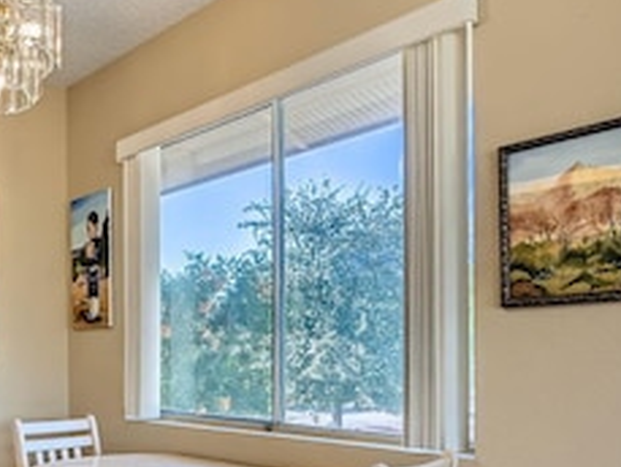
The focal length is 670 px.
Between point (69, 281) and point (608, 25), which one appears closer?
point (608, 25)

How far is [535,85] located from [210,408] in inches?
59.3

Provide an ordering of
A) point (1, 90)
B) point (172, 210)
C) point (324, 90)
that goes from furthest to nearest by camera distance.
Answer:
point (172, 210) > point (324, 90) > point (1, 90)

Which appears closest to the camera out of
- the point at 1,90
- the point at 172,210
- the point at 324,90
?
the point at 1,90

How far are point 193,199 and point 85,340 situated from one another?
2.80 ft

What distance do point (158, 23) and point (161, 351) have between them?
4.38 feet

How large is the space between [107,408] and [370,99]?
1642 mm

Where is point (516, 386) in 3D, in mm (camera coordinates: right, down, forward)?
(474, 396, 1860)

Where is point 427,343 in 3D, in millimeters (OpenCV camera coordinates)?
(288, 314, 2004)

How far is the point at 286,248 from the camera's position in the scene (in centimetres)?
251

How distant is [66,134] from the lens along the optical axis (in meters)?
3.28

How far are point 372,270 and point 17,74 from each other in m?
1.21

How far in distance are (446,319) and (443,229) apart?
24 cm

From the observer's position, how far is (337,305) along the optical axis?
91.8 inches

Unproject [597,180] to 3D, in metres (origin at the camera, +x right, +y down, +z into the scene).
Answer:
(0.59, -0.09, 1.83)

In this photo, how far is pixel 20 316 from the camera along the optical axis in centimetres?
292

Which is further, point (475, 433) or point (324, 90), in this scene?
point (324, 90)

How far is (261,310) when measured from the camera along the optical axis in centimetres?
254

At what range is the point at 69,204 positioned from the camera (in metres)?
3.20

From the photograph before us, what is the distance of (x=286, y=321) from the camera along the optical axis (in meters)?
2.45

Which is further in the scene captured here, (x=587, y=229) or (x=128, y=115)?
(x=128, y=115)

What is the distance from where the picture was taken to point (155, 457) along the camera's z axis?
8.12 feet

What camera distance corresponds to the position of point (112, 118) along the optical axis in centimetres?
307
